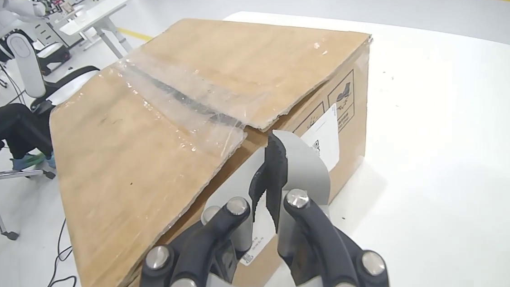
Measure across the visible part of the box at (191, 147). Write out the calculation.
Actual size ~ 24.5 cm
Edge pixels: (66, 223), (369, 41)
Size in the image = sqrt((369 - 66)**2 + (223 - 41)**2) = 353 px
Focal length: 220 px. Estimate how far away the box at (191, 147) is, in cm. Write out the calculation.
Distance from the camera = focal length * actual size / size in the image = 220 * 24.5 / 353 = 15.3 cm
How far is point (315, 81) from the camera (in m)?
0.141
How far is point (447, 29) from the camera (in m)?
1.282
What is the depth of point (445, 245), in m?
0.200
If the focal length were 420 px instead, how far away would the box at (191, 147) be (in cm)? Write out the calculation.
Distance from the camera = focal length * actual size / size in the image = 420 * 24.5 / 353 = 29.2 cm
